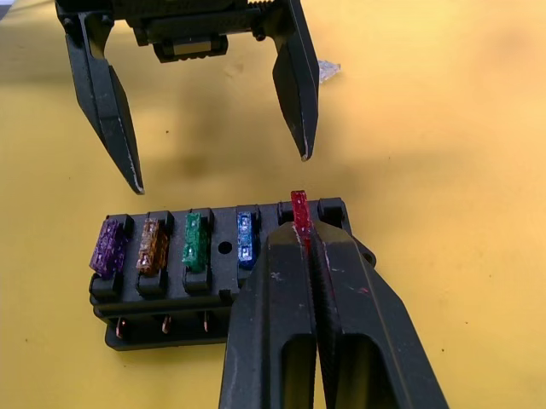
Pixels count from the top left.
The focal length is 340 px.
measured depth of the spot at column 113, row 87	0.139 metres
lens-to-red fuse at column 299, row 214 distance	0.113 metres
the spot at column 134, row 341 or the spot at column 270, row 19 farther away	the spot at column 270, row 19
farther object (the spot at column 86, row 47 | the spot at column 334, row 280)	the spot at column 86, row 47
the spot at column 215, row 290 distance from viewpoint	0.125 metres
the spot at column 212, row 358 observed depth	0.134 metres
